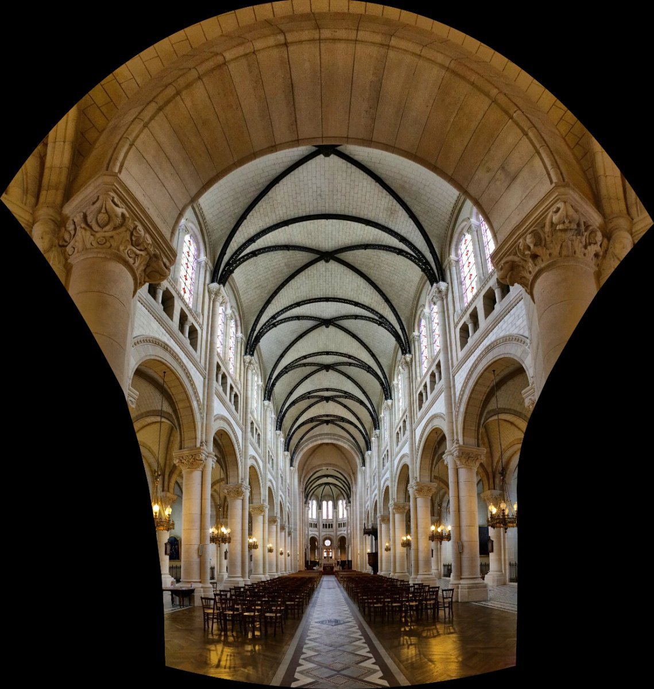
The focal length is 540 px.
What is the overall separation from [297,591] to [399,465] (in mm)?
14198

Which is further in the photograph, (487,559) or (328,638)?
(487,559)

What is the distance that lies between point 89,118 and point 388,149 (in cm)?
569

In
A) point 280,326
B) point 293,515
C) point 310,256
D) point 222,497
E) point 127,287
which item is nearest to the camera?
point 127,287

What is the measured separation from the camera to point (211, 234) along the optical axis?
2098 centimetres

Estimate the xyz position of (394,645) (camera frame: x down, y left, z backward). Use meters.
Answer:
(5.69, -1.27, -10.13)

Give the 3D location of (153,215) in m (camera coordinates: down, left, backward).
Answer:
(-2.25, 3.02, -9.30)

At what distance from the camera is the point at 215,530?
2342 cm

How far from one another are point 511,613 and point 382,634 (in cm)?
493

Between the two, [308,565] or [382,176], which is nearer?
[382,176]

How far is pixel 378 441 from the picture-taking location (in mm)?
42812

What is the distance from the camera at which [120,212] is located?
8.38m

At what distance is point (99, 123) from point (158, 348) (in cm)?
711

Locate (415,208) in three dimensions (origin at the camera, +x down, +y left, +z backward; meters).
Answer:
(-5.24, -3.40, -20.59)

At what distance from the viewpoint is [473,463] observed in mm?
18969

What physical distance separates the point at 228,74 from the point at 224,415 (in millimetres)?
15230

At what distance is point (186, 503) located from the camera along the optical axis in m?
17.8

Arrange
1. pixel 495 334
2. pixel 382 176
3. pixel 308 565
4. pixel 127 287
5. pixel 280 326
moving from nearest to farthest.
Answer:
pixel 127 287 → pixel 495 334 → pixel 382 176 → pixel 280 326 → pixel 308 565

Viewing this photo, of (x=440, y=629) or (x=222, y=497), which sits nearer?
(x=440, y=629)

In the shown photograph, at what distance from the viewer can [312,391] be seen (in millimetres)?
46938

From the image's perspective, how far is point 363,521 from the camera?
186 ft

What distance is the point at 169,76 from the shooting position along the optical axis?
9031 mm

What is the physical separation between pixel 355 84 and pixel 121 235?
5182mm
